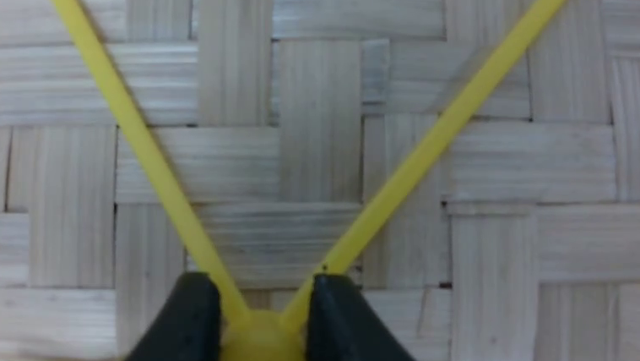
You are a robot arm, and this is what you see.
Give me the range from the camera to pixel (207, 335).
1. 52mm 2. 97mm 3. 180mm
2.
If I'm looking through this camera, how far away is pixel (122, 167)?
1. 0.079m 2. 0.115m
2.
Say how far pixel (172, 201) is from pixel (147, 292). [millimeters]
14mm
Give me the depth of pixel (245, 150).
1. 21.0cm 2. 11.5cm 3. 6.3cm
2.
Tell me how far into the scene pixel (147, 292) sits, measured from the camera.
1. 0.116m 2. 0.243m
1.
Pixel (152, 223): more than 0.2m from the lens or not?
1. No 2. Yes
1.
